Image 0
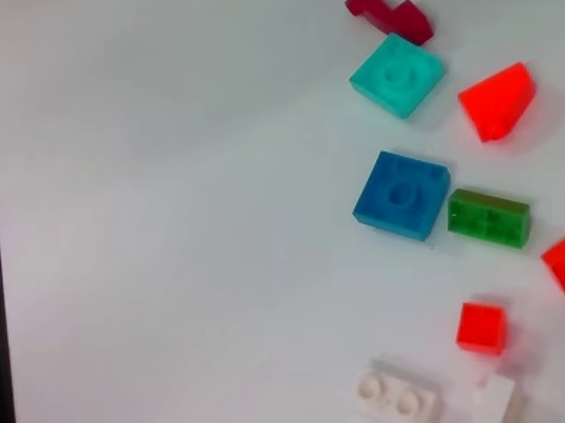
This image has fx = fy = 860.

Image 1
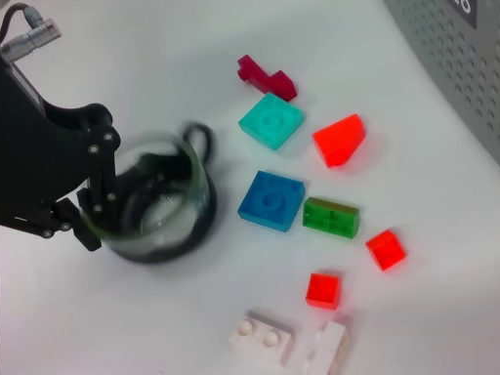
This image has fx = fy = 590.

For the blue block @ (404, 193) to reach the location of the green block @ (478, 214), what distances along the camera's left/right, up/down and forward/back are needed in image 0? right: 29mm, down: 7mm and back: 14mm
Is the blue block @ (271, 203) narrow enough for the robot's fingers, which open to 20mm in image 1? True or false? false
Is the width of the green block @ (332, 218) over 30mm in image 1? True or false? false
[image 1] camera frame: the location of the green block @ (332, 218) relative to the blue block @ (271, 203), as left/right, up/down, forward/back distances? right: 35mm, down: 7mm and back: 16mm
